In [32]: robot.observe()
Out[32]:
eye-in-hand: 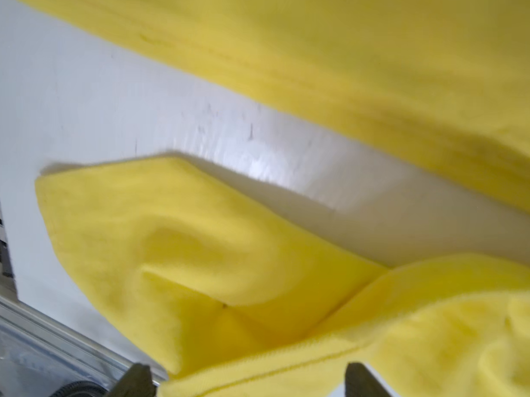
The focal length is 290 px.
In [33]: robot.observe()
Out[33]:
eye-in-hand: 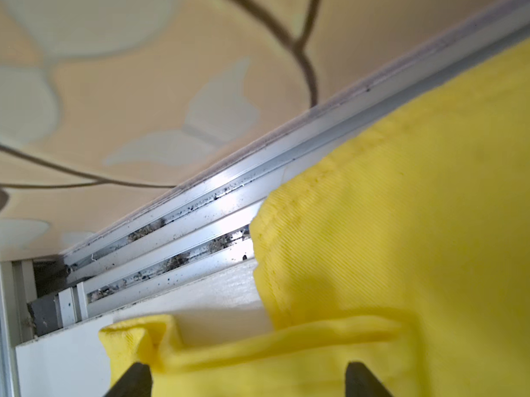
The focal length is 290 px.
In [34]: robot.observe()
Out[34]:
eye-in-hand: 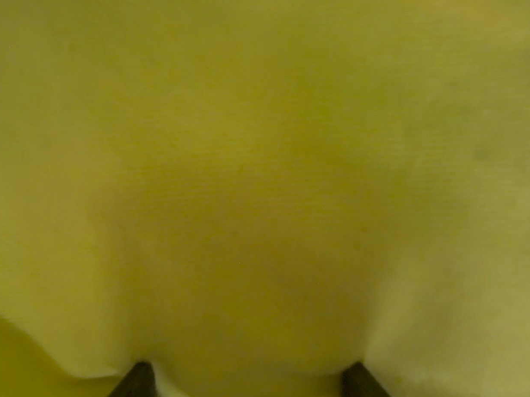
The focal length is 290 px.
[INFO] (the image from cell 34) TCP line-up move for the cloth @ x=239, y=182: Left: 0 centimetres, up: 6 centimetres.
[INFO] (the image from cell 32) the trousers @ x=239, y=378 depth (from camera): 14 centimetres.
